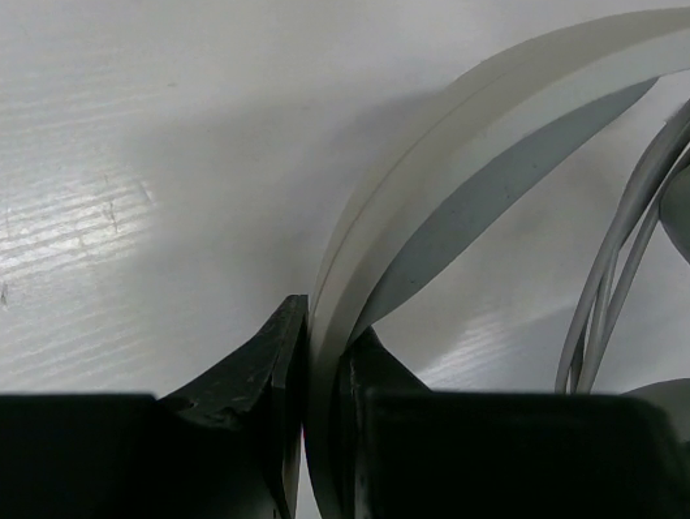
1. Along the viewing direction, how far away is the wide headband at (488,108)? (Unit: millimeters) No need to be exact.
94
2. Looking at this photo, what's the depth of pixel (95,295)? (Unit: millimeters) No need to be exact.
204
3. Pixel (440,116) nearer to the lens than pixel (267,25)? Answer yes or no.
Yes.
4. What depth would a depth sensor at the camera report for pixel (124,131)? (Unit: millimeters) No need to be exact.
199
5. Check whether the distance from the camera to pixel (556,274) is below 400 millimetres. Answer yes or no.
Yes.
